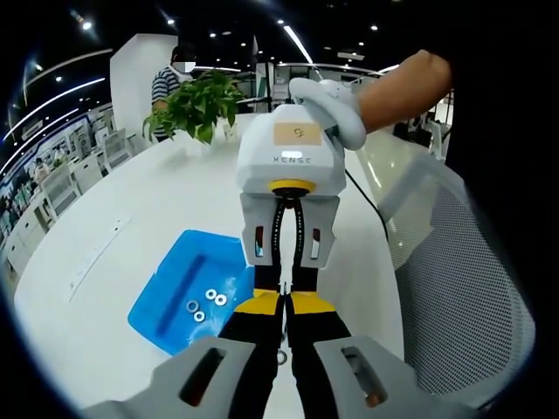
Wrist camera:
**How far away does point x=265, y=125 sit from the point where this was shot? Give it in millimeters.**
about 96mm

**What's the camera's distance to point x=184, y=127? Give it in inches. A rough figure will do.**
about 20in

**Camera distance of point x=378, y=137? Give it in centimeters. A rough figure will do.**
about 405cm

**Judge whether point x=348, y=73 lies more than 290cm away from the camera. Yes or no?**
yes

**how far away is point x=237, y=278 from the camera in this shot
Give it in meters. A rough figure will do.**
about 0.24m

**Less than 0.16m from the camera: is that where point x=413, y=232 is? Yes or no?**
no

